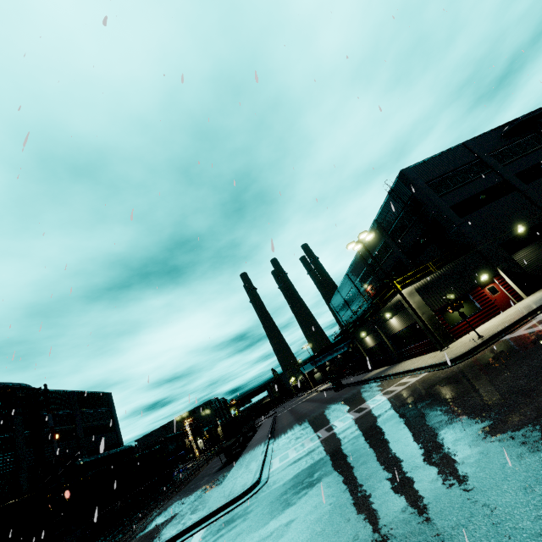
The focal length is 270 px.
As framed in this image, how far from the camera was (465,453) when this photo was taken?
5.87 meters

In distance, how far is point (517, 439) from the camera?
5.34m

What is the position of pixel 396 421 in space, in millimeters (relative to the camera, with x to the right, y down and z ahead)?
(4902, 5859, 10562)

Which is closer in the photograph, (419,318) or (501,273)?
(419,318)

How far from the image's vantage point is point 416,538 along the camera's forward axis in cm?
435

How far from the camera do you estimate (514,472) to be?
14.9ft

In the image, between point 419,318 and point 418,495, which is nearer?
point 418,495

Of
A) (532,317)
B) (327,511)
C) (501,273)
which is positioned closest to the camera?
(327,511)

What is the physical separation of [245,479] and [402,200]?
27.6 metres

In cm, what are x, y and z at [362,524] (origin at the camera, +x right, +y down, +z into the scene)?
(184, 513, 548)

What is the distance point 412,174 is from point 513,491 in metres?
27.5

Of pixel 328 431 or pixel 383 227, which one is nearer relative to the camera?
pixel 328 431

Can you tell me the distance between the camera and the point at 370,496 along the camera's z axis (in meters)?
6.32

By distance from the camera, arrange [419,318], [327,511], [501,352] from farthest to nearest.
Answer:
[419,318]
[501,352]
[327,511]

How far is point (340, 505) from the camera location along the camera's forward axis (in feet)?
22.1

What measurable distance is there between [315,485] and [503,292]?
2157 centimetres

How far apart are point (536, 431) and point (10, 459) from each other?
34456 mm

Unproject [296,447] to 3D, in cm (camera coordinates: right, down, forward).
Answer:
(155, 1058, 1623)

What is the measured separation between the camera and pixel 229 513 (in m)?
11.1

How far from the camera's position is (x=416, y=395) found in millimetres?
12680

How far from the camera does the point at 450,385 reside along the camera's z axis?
36.4 ft

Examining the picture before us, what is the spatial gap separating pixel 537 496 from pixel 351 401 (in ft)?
62.5

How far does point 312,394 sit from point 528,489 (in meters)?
67.9
